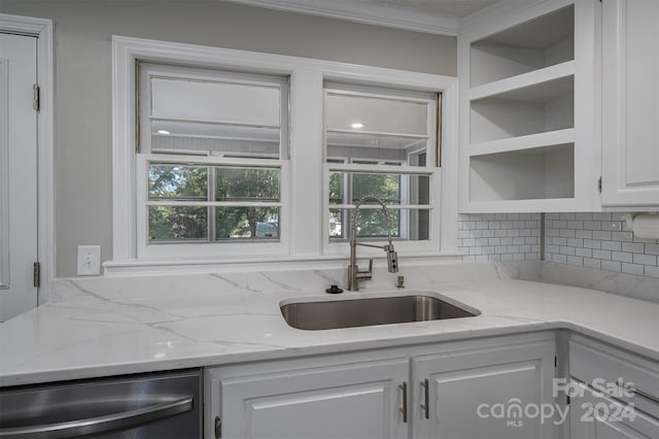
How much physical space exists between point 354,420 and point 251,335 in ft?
1.39

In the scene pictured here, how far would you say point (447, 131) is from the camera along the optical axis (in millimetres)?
1997

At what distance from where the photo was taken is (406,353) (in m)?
1.19

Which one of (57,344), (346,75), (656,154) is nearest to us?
(57,344)

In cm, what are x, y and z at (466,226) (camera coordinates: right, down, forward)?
(78, 4, 204)

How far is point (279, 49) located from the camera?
1742 mm

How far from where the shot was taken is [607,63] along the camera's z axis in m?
1.43

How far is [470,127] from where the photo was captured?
197 centimetres

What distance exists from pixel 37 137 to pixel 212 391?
1.30 metres

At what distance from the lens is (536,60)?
209cm

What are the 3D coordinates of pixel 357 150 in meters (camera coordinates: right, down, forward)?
(0.15, -0.37, 1.95)

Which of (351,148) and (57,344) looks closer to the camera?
(57,344)

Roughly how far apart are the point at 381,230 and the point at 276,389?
113cm

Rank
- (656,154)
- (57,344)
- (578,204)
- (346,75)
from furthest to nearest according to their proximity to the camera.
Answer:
(346,75), (578,204), (656,154), (57,344)

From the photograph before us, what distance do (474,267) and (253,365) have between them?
144 centimetres

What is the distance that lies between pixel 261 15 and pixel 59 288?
1511 millimetres

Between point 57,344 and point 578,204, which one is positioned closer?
point 57,344

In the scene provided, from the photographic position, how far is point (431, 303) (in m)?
1.79

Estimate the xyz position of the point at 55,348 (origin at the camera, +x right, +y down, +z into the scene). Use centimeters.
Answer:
(-79, 37, 102)

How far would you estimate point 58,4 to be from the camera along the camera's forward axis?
4.89 ft

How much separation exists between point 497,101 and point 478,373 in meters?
1.48

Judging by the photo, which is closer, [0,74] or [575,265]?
[0,74]

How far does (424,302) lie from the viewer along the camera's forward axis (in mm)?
1811
